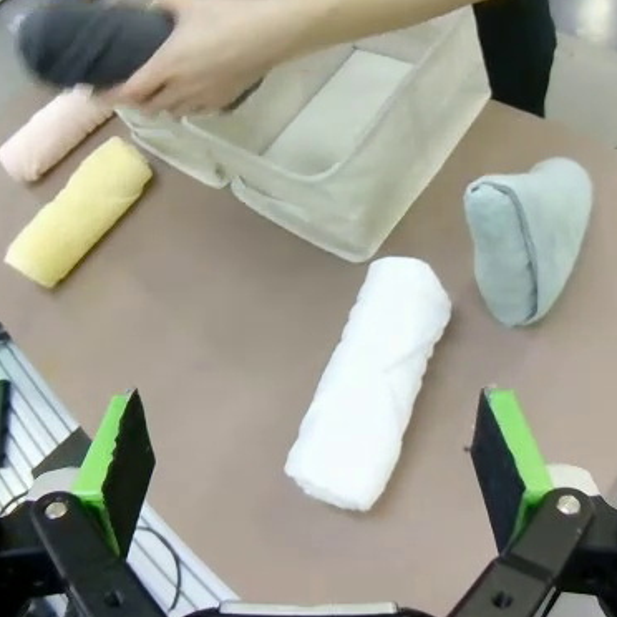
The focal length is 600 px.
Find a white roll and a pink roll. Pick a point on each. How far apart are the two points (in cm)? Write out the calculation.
White roll: pixel (344, 453), depth ≈ 46.2 cm
Pink roll: pixel (72, 116), depth ≈ 87.1 cm
Gap across the image ≈ 52.8 cm
Depth gap = 87.1 − 46.2 = 40.9 cm
Distance = √(gap across the image² + depth gap²) = √(52.8² + 40.9²) = 66.8 cm
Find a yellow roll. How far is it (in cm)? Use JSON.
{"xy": [102, 191], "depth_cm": 74.6}
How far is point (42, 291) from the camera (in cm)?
78.0
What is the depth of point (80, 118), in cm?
88.0
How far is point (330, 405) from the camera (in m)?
0.485
